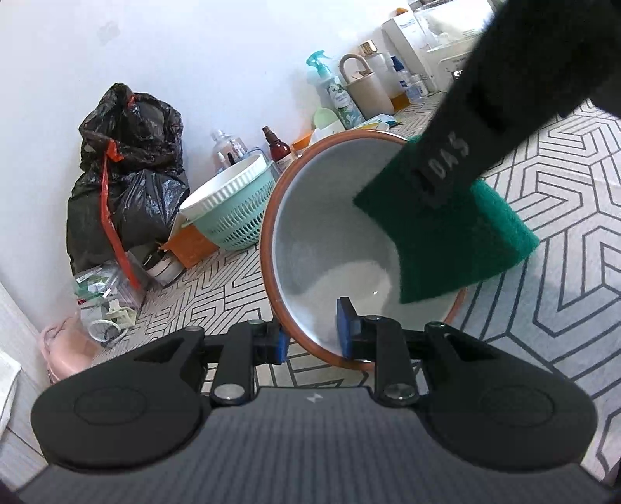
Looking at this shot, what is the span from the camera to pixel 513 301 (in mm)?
128

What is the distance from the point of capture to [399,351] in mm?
79

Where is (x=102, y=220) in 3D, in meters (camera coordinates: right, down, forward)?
(-0.379, -0.034, 0.417)

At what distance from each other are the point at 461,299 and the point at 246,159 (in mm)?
388

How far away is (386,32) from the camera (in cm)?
57.9

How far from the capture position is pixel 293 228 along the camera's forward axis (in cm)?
13.2

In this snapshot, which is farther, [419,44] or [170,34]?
[419,44]

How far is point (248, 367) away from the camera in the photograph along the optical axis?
0.237ft

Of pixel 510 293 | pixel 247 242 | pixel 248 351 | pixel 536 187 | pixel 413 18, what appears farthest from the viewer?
pixel 413 18

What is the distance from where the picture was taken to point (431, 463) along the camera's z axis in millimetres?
37

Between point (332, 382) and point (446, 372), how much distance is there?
0.351 feet

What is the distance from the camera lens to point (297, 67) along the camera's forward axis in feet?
1.902

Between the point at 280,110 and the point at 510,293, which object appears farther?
the point at 280,110

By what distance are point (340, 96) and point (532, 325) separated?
0.602 meters

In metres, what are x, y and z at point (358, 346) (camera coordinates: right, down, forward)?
(0.016, 0.038, 0.097)

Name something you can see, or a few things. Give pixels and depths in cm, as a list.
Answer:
- bowl (322, 233): 14.6 cm

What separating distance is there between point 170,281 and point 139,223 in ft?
0.412

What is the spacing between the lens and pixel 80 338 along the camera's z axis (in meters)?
0.437
